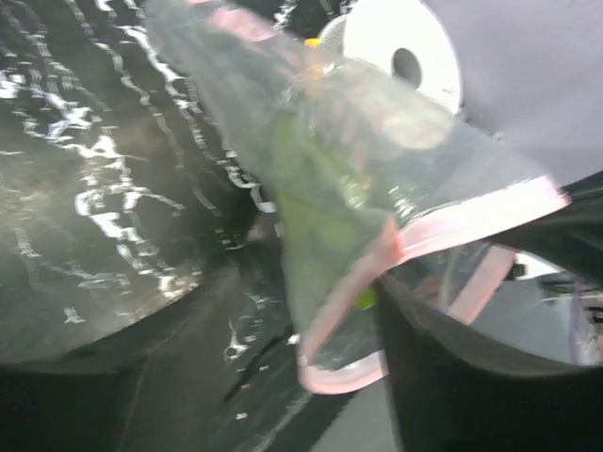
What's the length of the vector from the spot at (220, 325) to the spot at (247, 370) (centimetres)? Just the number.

33.0

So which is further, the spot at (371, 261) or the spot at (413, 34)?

spot at (413, 34)

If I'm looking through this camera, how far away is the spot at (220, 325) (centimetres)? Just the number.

12.5

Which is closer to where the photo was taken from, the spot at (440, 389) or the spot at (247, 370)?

spot at (440, 389)

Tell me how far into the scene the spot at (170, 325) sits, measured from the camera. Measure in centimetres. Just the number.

9.1

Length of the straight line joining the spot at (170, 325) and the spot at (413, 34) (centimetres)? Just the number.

51.8

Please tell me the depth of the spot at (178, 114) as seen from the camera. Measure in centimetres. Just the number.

40.7

